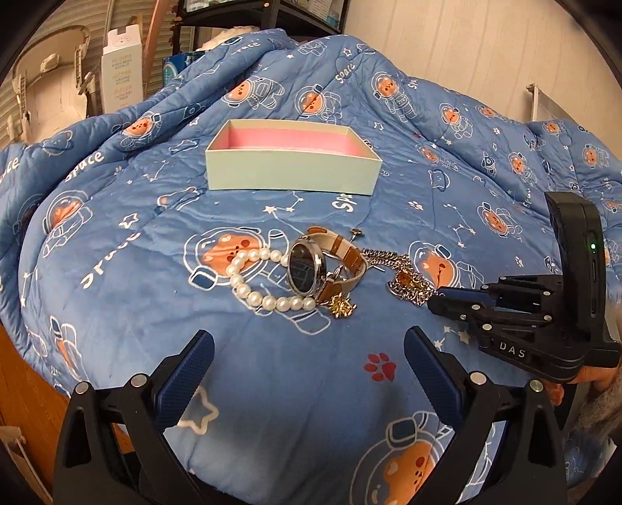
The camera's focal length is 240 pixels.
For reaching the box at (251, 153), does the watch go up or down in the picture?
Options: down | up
up
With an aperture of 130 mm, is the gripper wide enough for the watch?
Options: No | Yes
Yes
